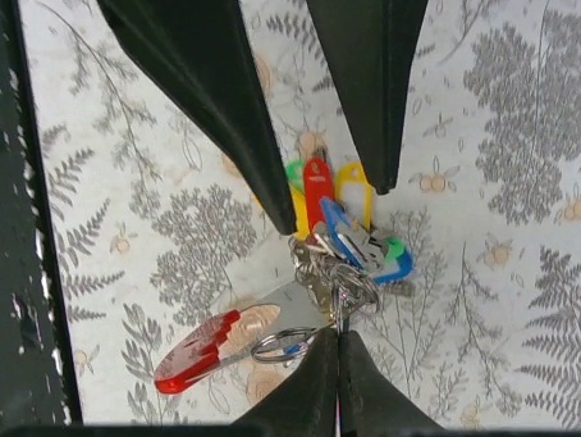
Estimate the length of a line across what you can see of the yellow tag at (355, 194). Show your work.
Physical size ~ 3.8 cm
Edge pixels: (343, 168), (369, 224)
Size in pixels = sqrt((369 - 343)**2 + (224 - 168)**2) = 62 px
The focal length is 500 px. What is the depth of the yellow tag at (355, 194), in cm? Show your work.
Distance from the camera = focal length * physical size / size in pixels = 500 * 3.8 / 62 = 30.6 cm
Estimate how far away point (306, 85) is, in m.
0.293
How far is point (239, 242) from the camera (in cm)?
30.1
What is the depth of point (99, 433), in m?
0.034
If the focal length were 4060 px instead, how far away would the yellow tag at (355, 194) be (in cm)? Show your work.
Distance from the camera = focal length * physical size / size in pixels = 4060 * 3.8 / 62 = 248.8 cm
